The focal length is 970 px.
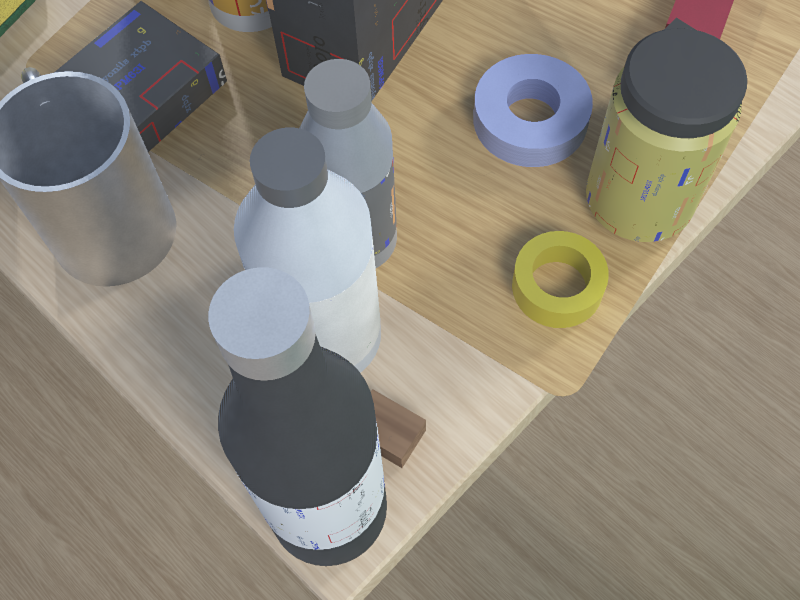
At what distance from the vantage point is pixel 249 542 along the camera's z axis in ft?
4.62

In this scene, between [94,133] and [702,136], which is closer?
[702,136]

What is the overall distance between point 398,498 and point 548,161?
220mm

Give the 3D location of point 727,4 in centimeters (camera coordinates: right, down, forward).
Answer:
(20.3, -18.4, 60.3)

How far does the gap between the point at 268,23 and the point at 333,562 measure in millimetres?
349

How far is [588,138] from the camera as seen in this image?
1.934ft

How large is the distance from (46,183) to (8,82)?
116mm

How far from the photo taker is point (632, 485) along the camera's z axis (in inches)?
56.37

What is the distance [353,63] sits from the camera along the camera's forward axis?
44.4 cm

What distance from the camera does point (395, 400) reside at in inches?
20.41

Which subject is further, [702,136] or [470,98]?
[470,98]

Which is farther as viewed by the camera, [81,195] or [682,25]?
[682,25]

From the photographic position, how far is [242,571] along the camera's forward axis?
54.71 inches

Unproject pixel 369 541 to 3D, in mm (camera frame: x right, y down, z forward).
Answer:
(-15, 118, 474)

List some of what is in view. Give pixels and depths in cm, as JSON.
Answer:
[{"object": "bottle", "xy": [313, 239], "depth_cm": 40.4}, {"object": "block", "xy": [396, 429], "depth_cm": 49.4}]

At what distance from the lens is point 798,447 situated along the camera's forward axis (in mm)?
1451

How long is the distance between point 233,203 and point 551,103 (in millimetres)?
204

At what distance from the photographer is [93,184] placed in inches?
18.49
